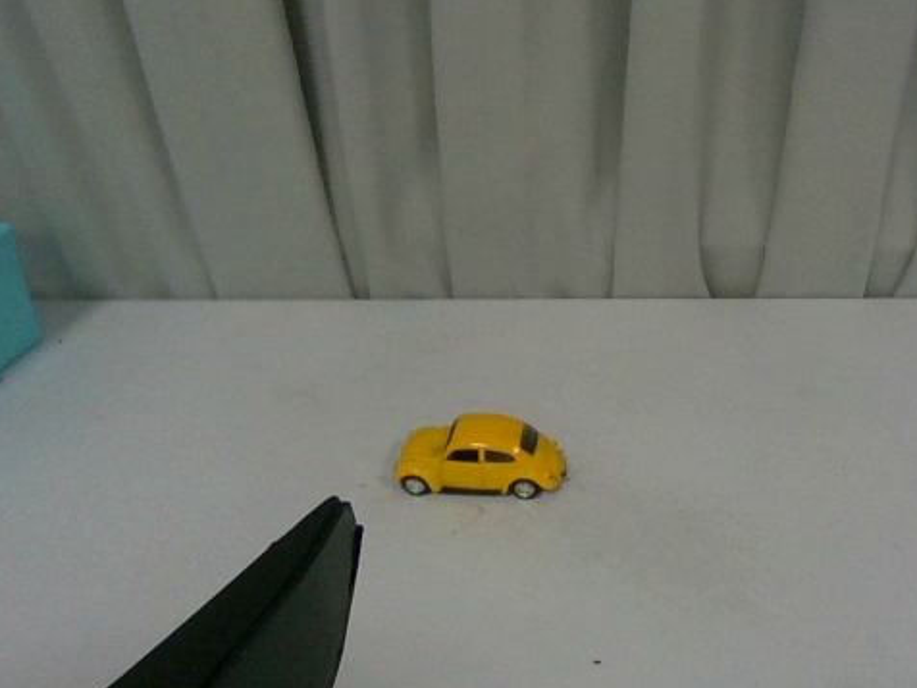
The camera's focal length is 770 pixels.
length the car please
A rough figure will do. -> about 0.10 m
What's the distance to the car from the camera position? A rough figure will do. -> about 0.44 m
What's the minimum gripper opening that fits around the car? A rough figure will do. -> about 0.05 m
